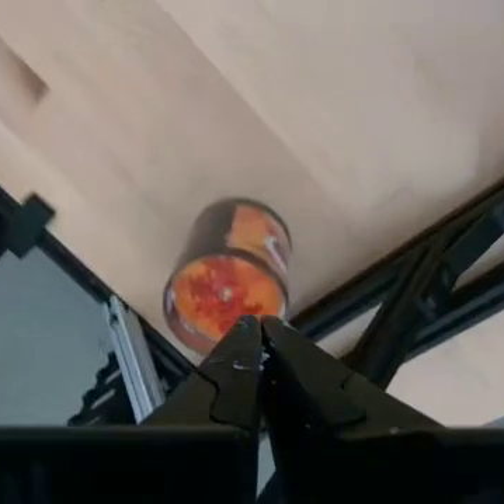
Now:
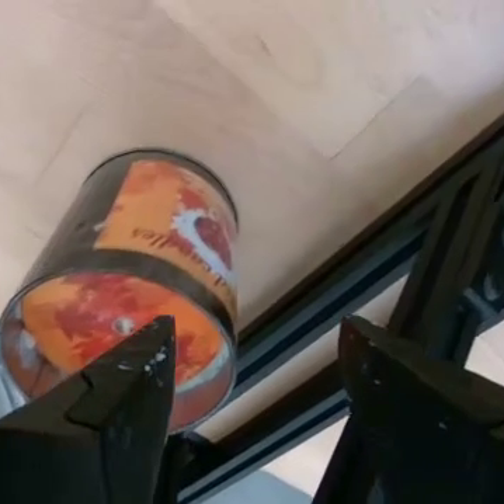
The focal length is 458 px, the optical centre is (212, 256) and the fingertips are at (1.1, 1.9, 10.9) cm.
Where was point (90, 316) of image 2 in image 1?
[208, 285]
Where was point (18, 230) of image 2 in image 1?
[154, 235]
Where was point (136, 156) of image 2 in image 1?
[238, 203]
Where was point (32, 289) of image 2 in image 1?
[185, 266]
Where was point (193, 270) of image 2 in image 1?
[272, 266]
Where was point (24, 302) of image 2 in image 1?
[178, 272]
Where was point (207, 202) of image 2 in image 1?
[278, 234]
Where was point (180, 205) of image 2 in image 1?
[266, 233]
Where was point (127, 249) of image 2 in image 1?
[241, 249]
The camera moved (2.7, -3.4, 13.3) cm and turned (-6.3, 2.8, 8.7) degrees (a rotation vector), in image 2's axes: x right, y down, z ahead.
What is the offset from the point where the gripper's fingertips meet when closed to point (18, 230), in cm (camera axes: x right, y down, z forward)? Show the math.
In image 1: (154, 235)
Lens distortion: small
With the camera's turn undone = (154, 235) rotated by (6.3, -2.8, -8.7) degrees = (124, 195)
Shift in x = 124 - 18 = 106 px
Pixels from centre = 124 - 212 = -88 px
Depth = (focal length * move right - pixels from centre * move ahead) / shift = (458 * 2.7 - (-88) * 13.3) / 106 = (1236.6 - (-1170.4)) / 106 = 2407 / 106 = 22.7 cm
Right of the camera = (x - centre x) * depth / focal length = (18 - 212) * 22.7 / 458 = -9.6 cm
Down from the camera = (y - centre y) * depth / focal length = (230 - 256) * 22.7 / 458 = -1.3 cm
Offset = (right, down, depth) - fingertips = (-9.6, -1.3, 22.7) - (1.1, 1.9, 10.9) = (-10.7, -3.2, 11.8) cm
If I closed now, would that point be between the fingertips? no
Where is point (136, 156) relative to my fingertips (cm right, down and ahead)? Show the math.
In image 1: (238, 203)
Lens distortion: small
With the camera's turn undone = (238, 203) rotated by (6.3, -2.8, -8.7) degrees = (204, 150)
Shift in x = 204 - 136 = 68 px
Pixels from centre = 204 - 212 = -8 px
Depth = (focal length * move right - pixels from centre * move ahead) / shift = (458 * 2.7 - (-8) * 13.3) / 68 = (1236.6 - (-106.4)) / 68 = 1343 / 68 = 19.8 cm
Right of the camera = (x - centre x) * depth / focal length = (136 - 212) * 19.8 / 458 = -3.3 cm
Down from the camera = (y - centre y) * depth / focal length = (156 - 256) * 19.8 / 458 = -4.3 cm
Offset = (right, down, depth) - fingertips = (-3.3, -4.3, 19.8) - (1.1, 1.9, 10.9) = (-4.4, -6.2, 8.9) cm
If I closed now, would that point be between the fingertips? no
